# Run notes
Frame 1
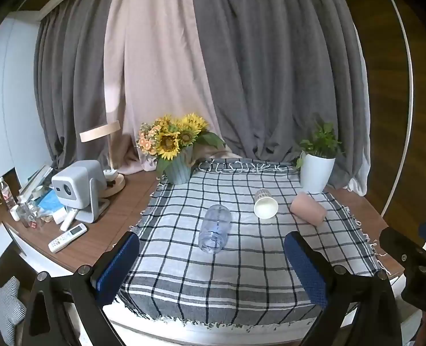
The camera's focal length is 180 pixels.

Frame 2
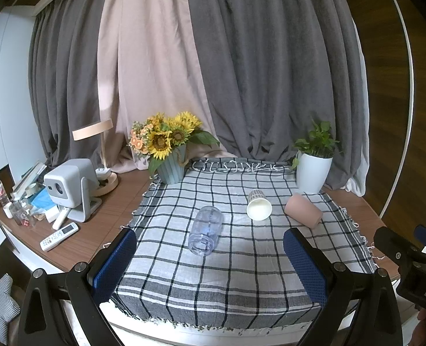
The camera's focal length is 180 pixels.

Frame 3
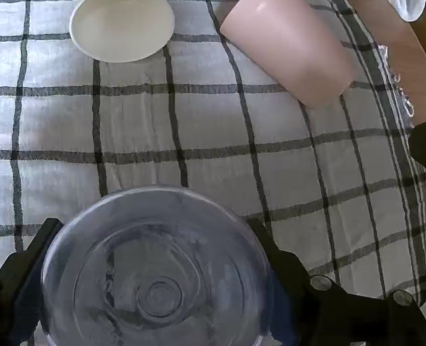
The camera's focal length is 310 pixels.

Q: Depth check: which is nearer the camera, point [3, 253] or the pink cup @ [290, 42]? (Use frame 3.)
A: In the comparison between point [3, 253] and the pink cup @ [290, 42], the closer to the camera is point [3, 253].
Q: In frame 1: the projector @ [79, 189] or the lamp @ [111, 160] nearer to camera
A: Looking at the projector @ [79, 189] and the lamp @ [111, 160], the camera sits closer to the projector.
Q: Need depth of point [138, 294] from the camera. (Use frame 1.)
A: Point [138, 294] has a depth from the camera of 0.278 m.
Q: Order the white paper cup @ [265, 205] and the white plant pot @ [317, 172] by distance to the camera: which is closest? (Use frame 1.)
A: For the white paper cup @ [265, 205] versus the white plant pot @ [317, 172], closer to the camera is the white paper cup.
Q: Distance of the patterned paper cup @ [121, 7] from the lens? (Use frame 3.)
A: The distance from the camera to the patterned paper cup @ [121, 7] is 0.167 m.
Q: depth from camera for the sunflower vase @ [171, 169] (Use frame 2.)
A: Along the camera's viewing axis, the sunflower vase @ [171, 169] is 0.658 m out.
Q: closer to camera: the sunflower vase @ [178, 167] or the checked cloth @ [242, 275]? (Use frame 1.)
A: Weighing the sunflower vase @ [178, 167] against the checked cloth @ [242, 275] for camera distance, the nearer is the checked cloth.
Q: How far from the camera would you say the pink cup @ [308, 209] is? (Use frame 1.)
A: Relative to the camera, the pink cup @ [308, 209] sits at a depth of 0.444 m.
